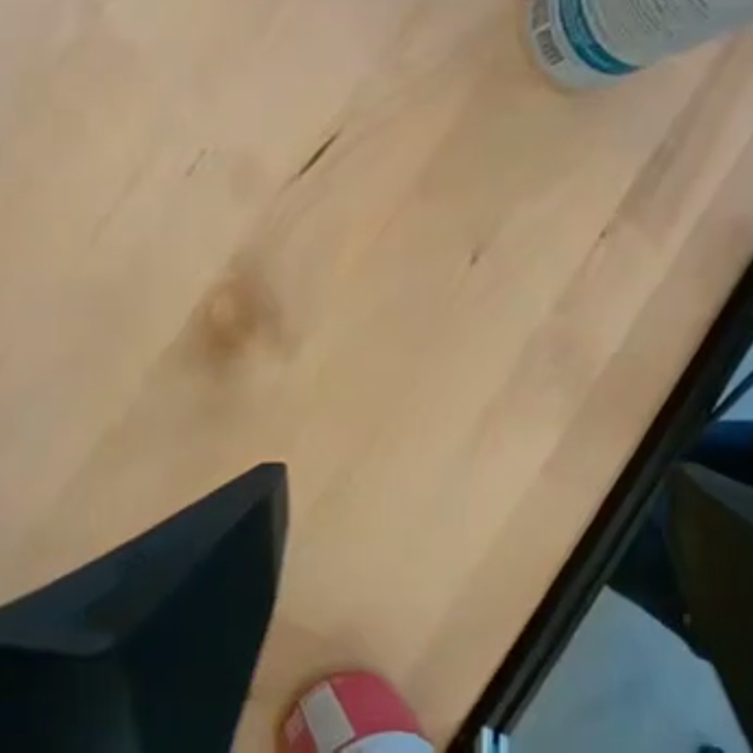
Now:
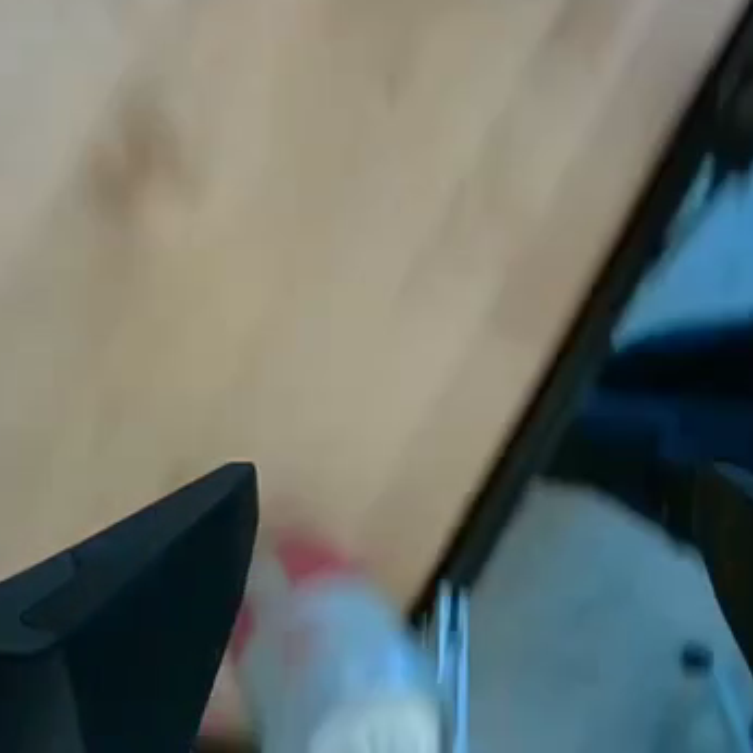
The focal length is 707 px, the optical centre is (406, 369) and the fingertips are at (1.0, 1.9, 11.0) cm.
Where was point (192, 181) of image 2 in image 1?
[289, 338]
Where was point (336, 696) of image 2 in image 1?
out of view
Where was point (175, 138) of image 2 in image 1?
[278, 301]
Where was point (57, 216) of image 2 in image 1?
[166, 369]
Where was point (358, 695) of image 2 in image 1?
out of view
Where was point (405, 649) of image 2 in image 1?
out of view
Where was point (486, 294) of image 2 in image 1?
[547, 446]
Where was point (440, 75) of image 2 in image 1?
[520, 244]
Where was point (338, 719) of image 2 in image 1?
out of view
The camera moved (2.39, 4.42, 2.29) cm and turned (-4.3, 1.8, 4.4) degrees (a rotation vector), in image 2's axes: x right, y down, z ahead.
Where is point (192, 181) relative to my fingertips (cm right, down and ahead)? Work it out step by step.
In image 1: (289, 338)
Lens distortion: small
Corrected for the turn = (289, 338) rotated by (4.3, -1.8, -4.4) degrees = (261, 294)
Parallax in y = 294 - 181 = 113 px
Pixels from centre = 294 - 369 = -75 px
Depth = (focal length * move down - pixels from centre * move ahead) / parallax = (707 * 4.42 - (-75) * 2.29) / 113 = (3124.94 - (-171.75)) / 113 = 3296.69 / 113 = 29.2 cm
Right of the camera = (x - centre x) * depth / focal length = (192 - 406) * 29.2 / 707 = -8.8 cm
Down from the camera = (y - centre y) * depth / focal length = (181 - 369) * 29.2 / 707 = -7.8 cm
Offset = (right, down, depth) - fingertips = (-8.8, -7.8, 29.2) - (1.0, 1.9, 11.0) = (-9.8, -9.7, 18.2) cm
Would the fingertips close on that exact spot? no
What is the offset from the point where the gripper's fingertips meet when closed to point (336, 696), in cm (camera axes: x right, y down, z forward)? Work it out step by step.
In image 1: out of view, so can't triangulate
Depth by eye ~ 22.9 cm
Right of the camera = (x - centre x) * depth / focal length = (336 - 406) * 22.9 / 707 = -2.3 cm
Down from the camera = (y - centre y) * depth / focal length = (696 - 369) * 22.9 / 707 = 10.6 cm
Offset = (right, down, depth) - fingertips = (-2.3, 10.6, 22.9) - (1.0, 1.9, 11.0) = (-3.3, 8.7, 11.9) cm
Would the fingertips close on that exact spot? no
